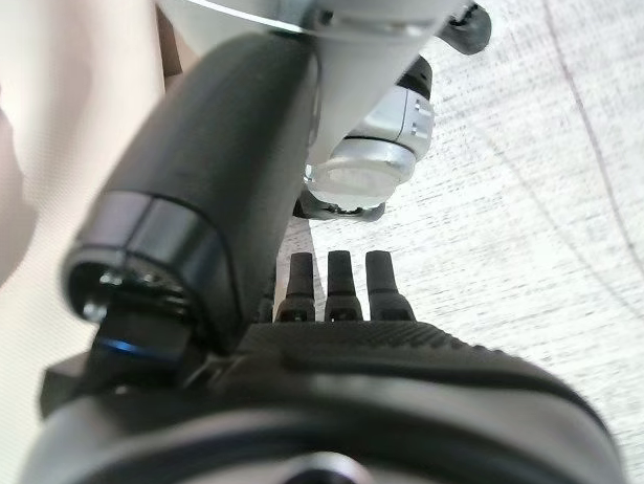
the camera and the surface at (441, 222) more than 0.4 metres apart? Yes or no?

Yes

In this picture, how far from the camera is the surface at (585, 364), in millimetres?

543 millimetres

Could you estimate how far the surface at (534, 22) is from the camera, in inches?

22.4 inches

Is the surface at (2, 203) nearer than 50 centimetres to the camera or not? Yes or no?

Yes

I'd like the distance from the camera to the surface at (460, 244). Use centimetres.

57.1 centimetres

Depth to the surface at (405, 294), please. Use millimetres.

580 millimetres

